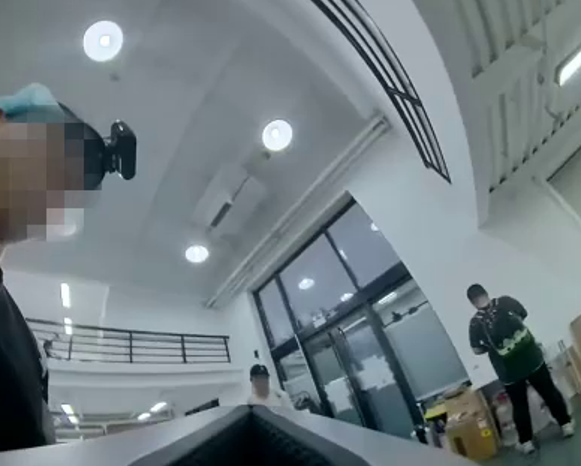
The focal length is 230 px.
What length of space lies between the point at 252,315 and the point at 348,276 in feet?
8.685

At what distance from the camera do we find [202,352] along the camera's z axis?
502.4 centimetres

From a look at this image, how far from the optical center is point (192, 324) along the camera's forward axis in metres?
5.513

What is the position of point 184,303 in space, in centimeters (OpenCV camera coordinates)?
(-309.5, 198.5, 595.8)

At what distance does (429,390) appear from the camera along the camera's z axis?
2.691 m

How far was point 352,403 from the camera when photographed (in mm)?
3297

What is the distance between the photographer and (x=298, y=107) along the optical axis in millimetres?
4500

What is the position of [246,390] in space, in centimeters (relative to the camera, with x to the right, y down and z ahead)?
(-99.9, 381.3, 459.1)

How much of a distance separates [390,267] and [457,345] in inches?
65.56

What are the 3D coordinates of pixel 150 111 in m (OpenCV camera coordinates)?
(-2.391, -2.347, 3.617)

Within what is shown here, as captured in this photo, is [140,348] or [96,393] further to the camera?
[140,348]

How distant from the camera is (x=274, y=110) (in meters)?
4.413

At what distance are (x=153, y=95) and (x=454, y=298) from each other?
5706mm

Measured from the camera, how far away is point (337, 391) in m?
3.575

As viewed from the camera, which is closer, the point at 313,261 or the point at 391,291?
the point at 391,291

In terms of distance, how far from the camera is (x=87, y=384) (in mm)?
2457

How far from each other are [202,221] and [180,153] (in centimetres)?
144.0

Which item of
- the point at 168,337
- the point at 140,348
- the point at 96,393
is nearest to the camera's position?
the point at 96,393

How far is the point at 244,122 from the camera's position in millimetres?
4384

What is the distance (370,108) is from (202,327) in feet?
21.008

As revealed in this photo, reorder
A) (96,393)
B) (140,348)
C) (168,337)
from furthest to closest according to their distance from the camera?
(168,337), (140,348), (96,393)

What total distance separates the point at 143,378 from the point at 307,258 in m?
4.441
